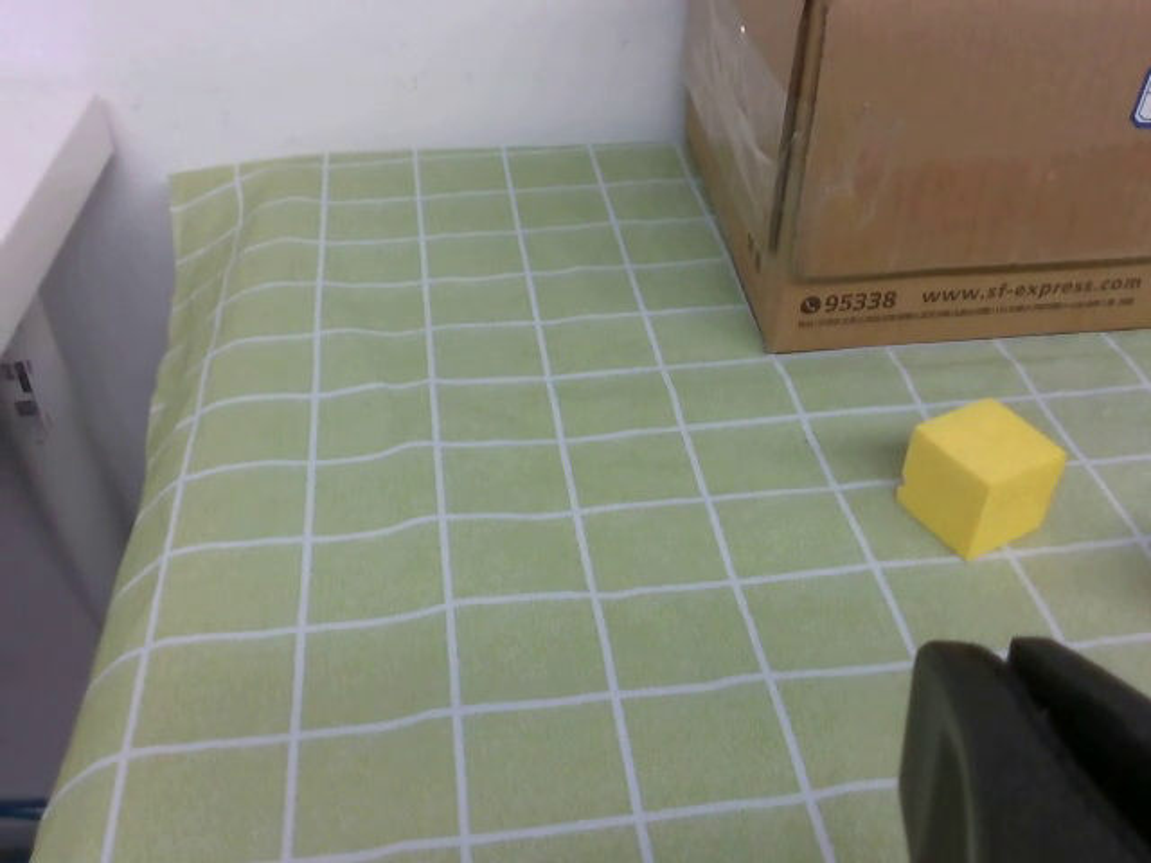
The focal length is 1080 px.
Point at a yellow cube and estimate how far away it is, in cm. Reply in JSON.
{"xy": [981, 468], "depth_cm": 36.4}
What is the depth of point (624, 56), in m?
0.605
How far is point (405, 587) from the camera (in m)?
0.369
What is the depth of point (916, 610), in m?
0.363
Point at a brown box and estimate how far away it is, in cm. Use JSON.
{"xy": [925, 169], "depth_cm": 41.0}
